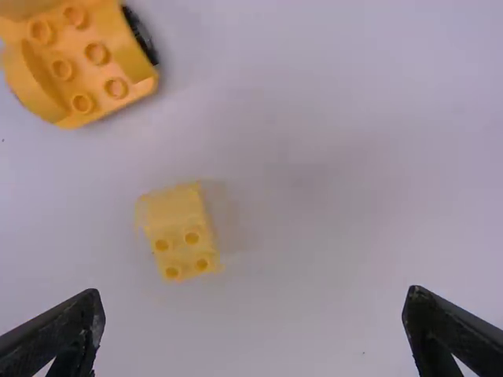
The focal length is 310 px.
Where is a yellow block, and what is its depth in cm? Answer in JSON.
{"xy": [181, 236], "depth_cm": 16.0}
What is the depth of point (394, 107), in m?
0.171
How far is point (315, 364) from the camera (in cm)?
21.5
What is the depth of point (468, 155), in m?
0.182
